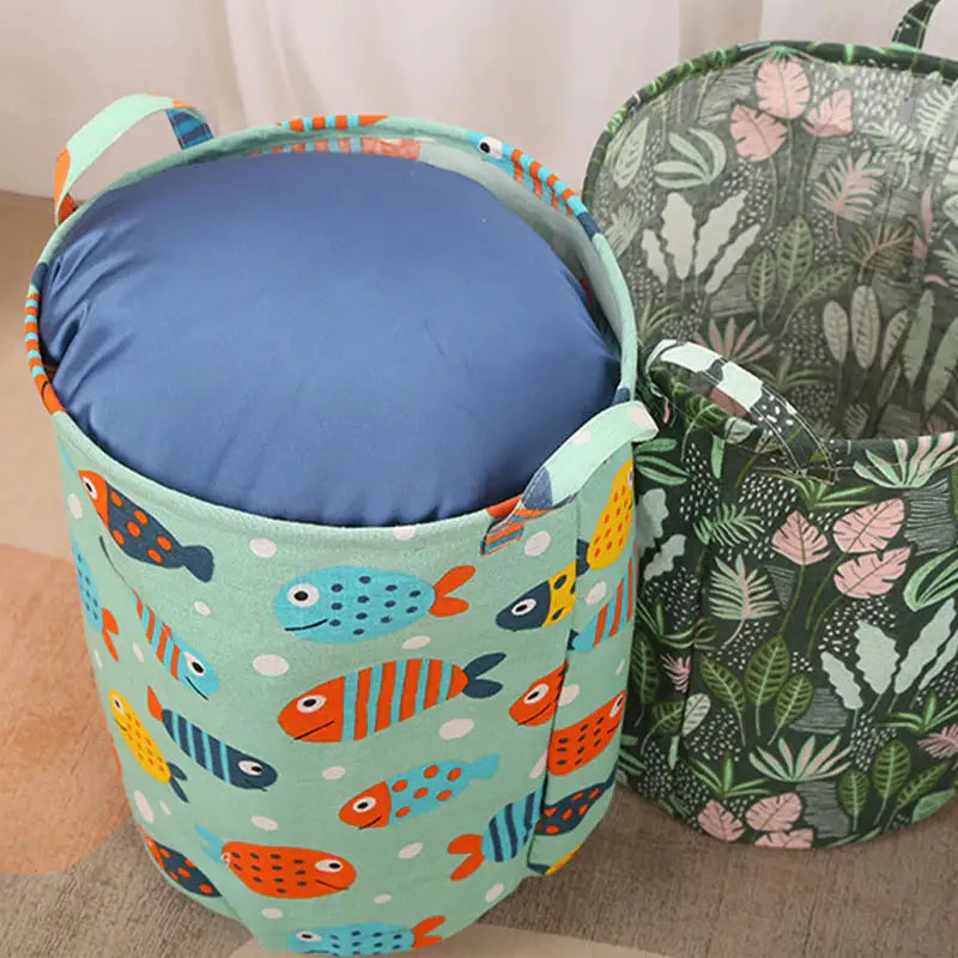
Comparing the spot at (12, 822) with the fabric handle at (747, 399), the object at greater depth is the spot at (12, 822).
The blue cushion inside basket at (323, 335) is at a depth of 108 centimetres.
The fish print storage basket at (350, 701) lies at roughly 110 centimetres from the camera.
Measured from the camera, the spot at (806, 176) is 147 centimetres away.
The spot at (751, 753) lies at roughly 133 centimetres from the camera.
Straight-line distance, the blue cushion inside basket at (323, 335) to the fabric handle at (747, 399): 25 centimetres.
The straight-line distance between the fish print storage basket at (350, 701) and the spot at (786, 230) is 60 centimetres.
The distance from the camera to the spot at (786, 230) is 150 centimetres.
